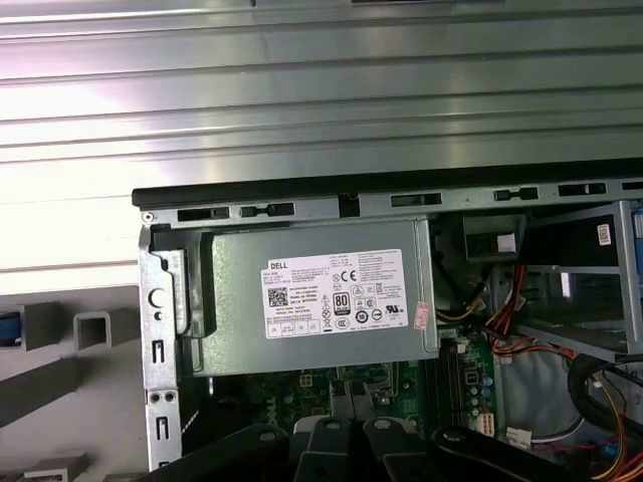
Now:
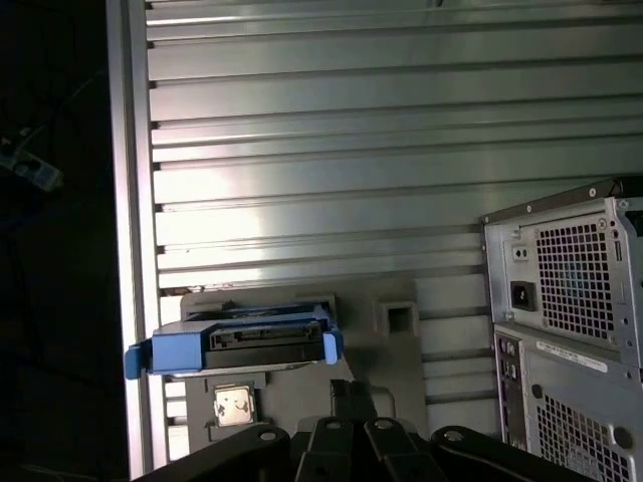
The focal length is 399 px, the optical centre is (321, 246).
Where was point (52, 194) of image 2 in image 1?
out of view
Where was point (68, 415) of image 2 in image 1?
out of view
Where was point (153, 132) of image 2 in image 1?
out of view
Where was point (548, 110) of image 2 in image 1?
[291, 115]
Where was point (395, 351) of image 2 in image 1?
[118, 362]
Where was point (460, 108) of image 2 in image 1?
[199, 114]
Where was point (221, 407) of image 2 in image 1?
out of view
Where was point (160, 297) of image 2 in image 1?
out of view
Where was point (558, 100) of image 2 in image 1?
[302, 104]
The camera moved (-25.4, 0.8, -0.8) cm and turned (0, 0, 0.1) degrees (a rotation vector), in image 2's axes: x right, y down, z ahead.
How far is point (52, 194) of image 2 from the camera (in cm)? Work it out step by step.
In image 1: out of view, so can't triangulate
Estimated depth: about 118.4 cm
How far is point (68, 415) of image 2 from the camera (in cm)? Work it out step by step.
In image 1: out of view, so can't triangulate
Estimated depth: about 115.7 cm
